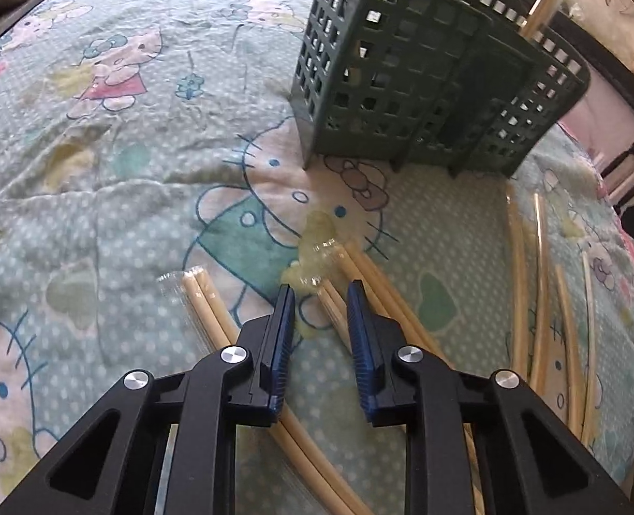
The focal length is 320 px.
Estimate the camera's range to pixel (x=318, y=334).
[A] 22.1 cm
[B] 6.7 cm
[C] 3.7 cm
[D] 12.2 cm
D
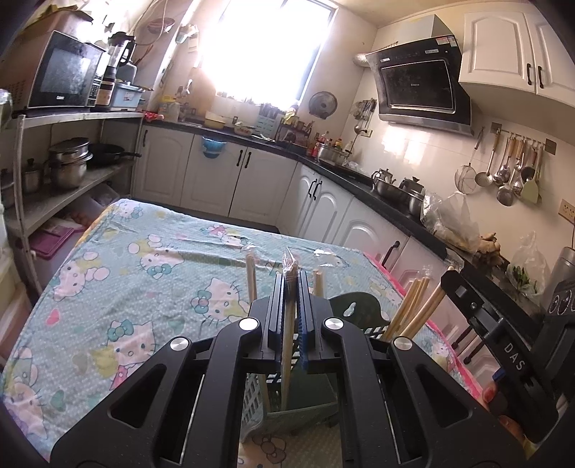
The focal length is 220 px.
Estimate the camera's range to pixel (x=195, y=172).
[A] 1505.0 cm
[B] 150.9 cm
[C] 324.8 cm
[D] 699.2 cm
B
